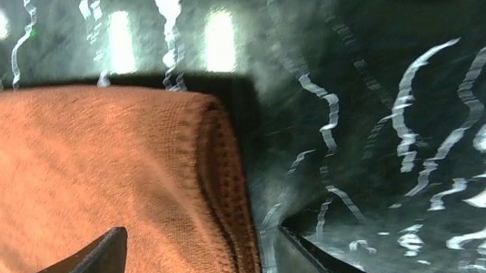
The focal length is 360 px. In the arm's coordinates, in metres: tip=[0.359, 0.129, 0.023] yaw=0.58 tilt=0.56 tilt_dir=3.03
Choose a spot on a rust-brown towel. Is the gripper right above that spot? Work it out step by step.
Rust-brown towel: pixel (24, 175)
Spot straight below the gripper: (200, 235)
Offset right in the image ≈ -0.102 m
Offset up in the image ≈ 0.006 m
Image right, in the arm's axes = (cos(yaw), sin(yaw)) = (cos(0.58), sin(0.58)) = (0.836, 0.548)
Image up, in the arm's axes = (-sin(yaw), cos(yaw)) = (-0.548, 0.836)
Move = offset right * image right + offset up * image up = -0.102 * (0.836, 0.548) + 0.006 * (-0.548, 0.836) = (-0.089, -0.051) m
New position = tip + move = (0.359, 0.129) + (-0.089, -0.051) = (0.270, 0.078) m
Distance to move = sqrt((-0.089)^2 + (-0.051)^2) = 0.103 m
Lined up (within 0.02 m)? 0.103 >= 0.02, so no
